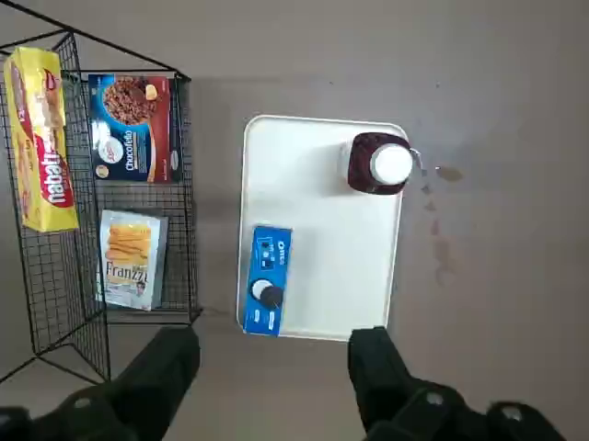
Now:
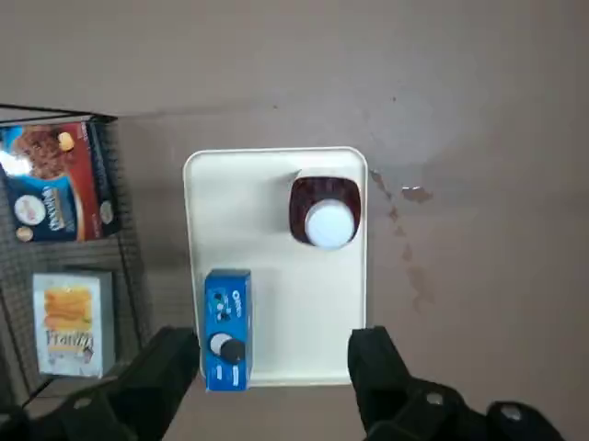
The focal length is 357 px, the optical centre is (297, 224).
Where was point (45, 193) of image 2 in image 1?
[126, 136]
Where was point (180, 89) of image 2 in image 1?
[250, 59]
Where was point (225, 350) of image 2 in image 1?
[264, 295]
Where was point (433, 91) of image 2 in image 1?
[474, 82]
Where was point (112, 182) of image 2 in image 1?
[180, 135]
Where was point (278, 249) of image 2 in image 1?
[320, 211]
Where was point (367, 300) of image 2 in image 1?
[395, 267]
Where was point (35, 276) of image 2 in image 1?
[104, 211]
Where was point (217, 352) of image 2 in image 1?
[257, 296]
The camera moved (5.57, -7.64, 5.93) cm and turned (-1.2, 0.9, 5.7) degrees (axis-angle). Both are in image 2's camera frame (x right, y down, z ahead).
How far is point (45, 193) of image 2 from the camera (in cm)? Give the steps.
In image 1: (126, 136)
Lens distortion: small
Corrected for the turn = (126, 136) rotated by (1.2, -0.9, -5.7) degrees = (110, 145)
Shift in x = 110 - 45 = 65 px
Pixels from centre = 110 - 297 = -187 px
Depth = (focal length · move right - pixels from centre · move ahead) / shift = (357 · 5.57 - (-187) · 5.93) / 65 = (1988.49 - (-1108.91)) / 65 = 3097.4 / 65 = 47.7 cm
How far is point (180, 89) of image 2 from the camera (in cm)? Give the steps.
In image 1: (250, 59)
Lens distortion: small
Corrected for the turn = (250, 59) rotated by (1.2, -0.9, -5.7) degrees = (227, 55)
Shift in x = 227 - 180 = 47 px
Pixels from centre = 227 - 297 = -70 px
Depth = (focal length · move right - pixels from centre · move ahead) / shift = (357 · 5.57 - (-70) · 5.93) / 47 = (1988.49 - (-415.1)) / 47 = 2403.59 / 47 = 51.1 cm
